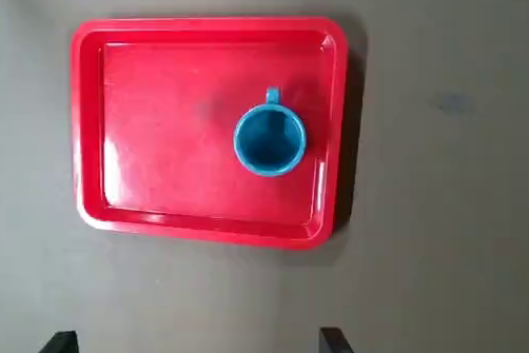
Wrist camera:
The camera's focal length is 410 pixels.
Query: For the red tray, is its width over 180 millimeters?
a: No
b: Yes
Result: b
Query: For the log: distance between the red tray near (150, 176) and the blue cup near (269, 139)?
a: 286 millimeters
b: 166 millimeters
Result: b
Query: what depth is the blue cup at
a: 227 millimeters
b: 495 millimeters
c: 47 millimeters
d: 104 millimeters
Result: b
